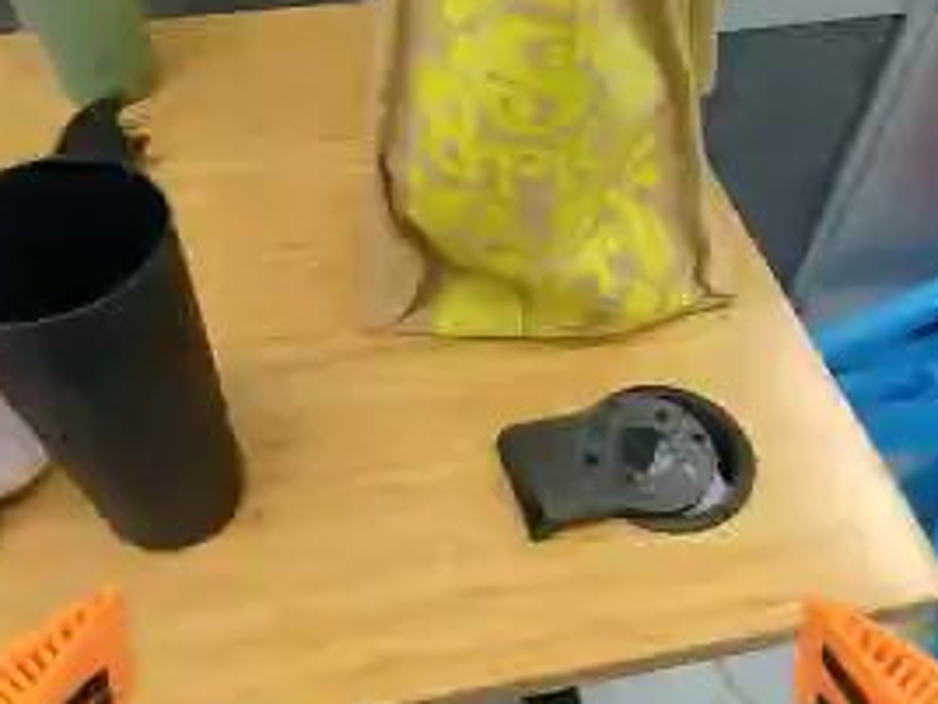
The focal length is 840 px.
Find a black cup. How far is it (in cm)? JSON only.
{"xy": [54, 267], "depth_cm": 34.3}
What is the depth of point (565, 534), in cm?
41.0
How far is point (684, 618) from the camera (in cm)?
38.4
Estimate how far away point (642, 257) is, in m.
0.445
